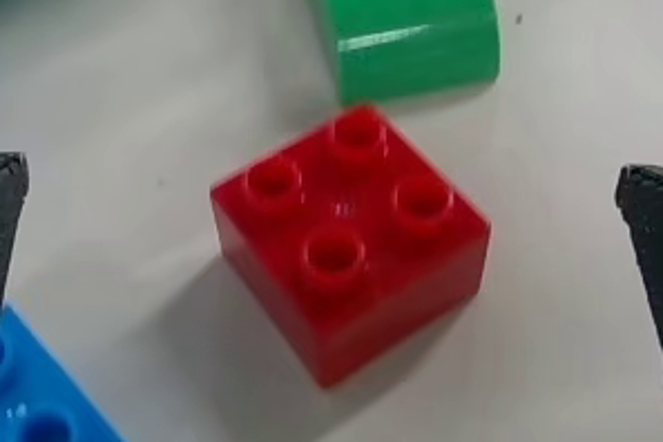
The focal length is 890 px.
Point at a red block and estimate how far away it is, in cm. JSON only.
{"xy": [349, 237], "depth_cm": 12.6}
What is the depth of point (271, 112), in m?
0.173
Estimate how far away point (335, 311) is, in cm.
12.5
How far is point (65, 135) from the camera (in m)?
0.175
